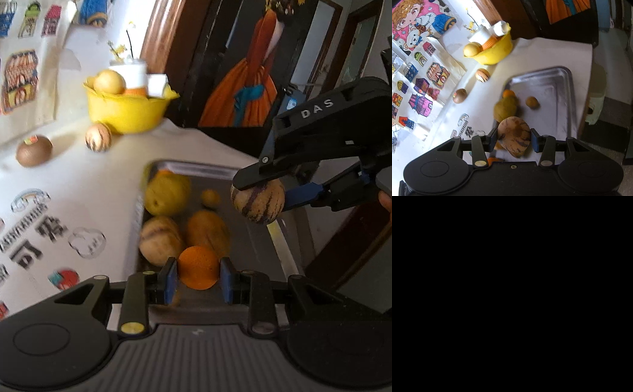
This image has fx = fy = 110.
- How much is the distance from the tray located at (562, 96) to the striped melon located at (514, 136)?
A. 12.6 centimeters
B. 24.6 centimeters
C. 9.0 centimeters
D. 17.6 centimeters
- D
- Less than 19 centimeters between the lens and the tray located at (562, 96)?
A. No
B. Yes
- A
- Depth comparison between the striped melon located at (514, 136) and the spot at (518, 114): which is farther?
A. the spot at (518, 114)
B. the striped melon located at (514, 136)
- A
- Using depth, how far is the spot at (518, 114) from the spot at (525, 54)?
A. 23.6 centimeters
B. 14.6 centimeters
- A
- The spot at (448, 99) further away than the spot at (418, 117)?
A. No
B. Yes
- B
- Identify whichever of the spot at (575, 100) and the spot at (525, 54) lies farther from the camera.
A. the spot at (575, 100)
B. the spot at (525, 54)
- B
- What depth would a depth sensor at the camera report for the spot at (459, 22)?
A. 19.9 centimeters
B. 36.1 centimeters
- B
